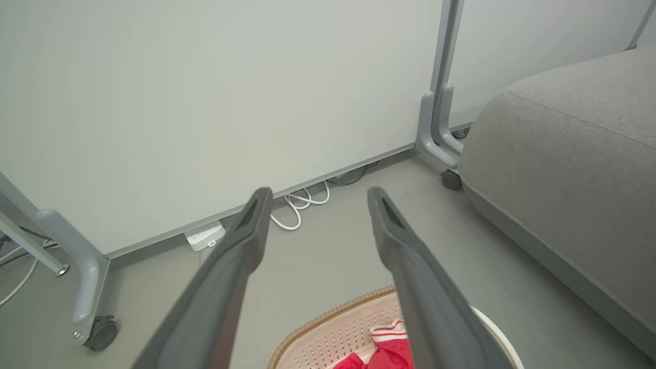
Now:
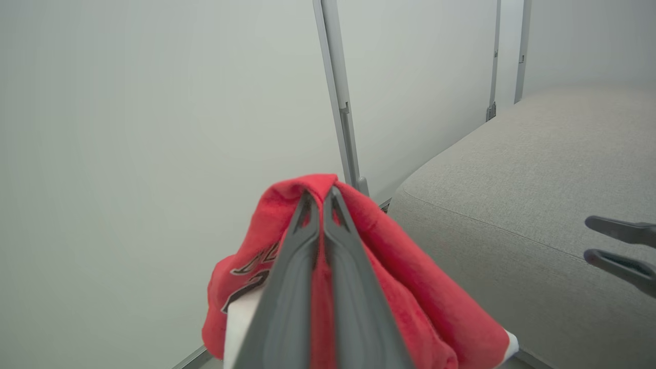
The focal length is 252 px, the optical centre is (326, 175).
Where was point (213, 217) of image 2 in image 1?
[293, 75]
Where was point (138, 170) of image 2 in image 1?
out of view
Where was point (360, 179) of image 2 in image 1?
[446, 86]
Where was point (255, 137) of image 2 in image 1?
out of view
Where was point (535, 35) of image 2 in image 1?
out of view
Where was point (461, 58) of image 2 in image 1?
out of view
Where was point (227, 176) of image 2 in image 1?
[314, 31]
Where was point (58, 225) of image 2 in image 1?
[153, 35]
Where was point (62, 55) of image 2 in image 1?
out of view
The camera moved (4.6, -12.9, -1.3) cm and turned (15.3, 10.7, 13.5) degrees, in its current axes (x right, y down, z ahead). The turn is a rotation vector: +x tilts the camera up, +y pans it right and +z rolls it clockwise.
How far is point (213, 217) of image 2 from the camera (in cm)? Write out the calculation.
In image 1: (293, 75)
Lens distortion: small
Without the rotation = (293, 75) rotated by (-15.3, -10.7, -13.5) degrees = (232, 159)
Parallax in y = 159 - 217 = -58 px
Pixels from centre = 159 - 175 = -16 px
Depth = (focal length × move down - pixels from centre × move ahead) / parallax = (252 × (-12.9) - (-16) × (-1.3)) / (-58) = (-3250.8 - 20.8) / (-58) = -3271.6 / (-58) = 56.4 cm
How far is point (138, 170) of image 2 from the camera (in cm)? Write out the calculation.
In image 1: out of view, so can't triangulate
Depth by eye ≈ 45.4 cm
